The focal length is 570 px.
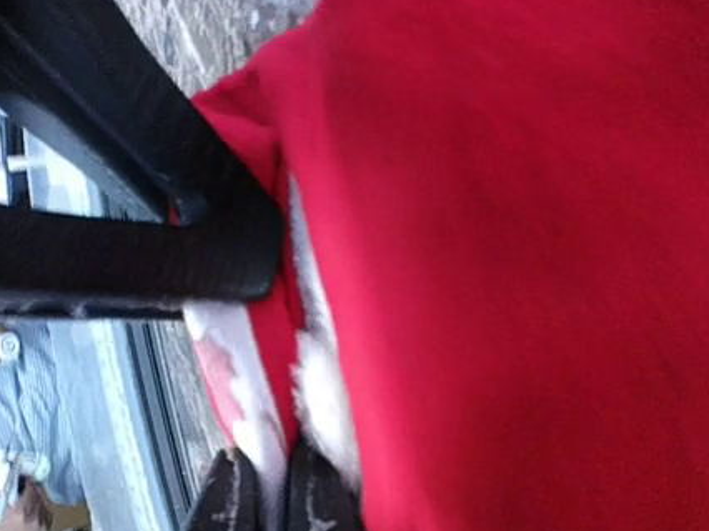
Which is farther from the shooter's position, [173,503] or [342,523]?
[173,503]

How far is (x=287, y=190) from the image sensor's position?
0.085 metres

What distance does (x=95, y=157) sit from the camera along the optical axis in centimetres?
7.5

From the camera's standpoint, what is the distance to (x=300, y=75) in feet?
0.232

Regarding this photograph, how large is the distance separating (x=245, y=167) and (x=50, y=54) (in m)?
0.032

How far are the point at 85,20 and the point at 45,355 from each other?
2.958ft

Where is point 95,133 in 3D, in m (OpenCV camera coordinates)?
(-0.035, -0.019, 0.072)

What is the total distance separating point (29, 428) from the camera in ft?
2.590

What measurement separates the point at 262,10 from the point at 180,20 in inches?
1.68

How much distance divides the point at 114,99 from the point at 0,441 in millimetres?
932

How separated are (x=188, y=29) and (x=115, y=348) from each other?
0.154 metres

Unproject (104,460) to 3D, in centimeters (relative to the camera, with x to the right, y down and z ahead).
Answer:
(-16.0, 12.8, 33.1)

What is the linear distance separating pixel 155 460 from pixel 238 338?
165 millimetres

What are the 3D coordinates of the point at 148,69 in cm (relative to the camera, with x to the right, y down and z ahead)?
(-2.7, -2.6, 6.9)

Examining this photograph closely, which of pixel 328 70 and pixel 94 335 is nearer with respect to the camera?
pixel 328 70

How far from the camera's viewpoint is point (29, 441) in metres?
0.789

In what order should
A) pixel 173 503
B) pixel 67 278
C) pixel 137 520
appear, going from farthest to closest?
1. pixel 137 520
2. pixel 173 503
3. pixel 67 278

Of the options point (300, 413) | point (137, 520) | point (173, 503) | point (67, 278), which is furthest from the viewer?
point (137, 520)

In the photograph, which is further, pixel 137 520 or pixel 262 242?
pixel 137 520

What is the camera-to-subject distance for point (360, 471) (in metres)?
0.078

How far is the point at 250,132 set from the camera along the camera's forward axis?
8.3 cm

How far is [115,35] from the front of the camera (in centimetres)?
6.5

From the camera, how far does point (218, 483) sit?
65mm
